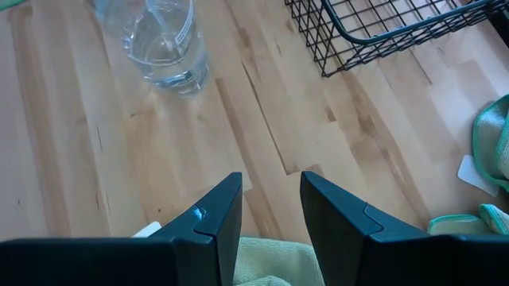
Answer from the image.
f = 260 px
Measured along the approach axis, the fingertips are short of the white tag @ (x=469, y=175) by 18.7 cm.
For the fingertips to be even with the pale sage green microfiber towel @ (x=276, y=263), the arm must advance 12.4 cm.
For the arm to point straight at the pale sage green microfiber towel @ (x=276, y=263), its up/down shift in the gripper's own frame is 16.9 cm down.
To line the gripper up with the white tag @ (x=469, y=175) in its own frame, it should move 25.6 cm right and 9.4 cm down.
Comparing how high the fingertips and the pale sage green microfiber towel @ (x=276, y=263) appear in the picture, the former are higher.
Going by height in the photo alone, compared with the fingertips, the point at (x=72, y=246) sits lower.
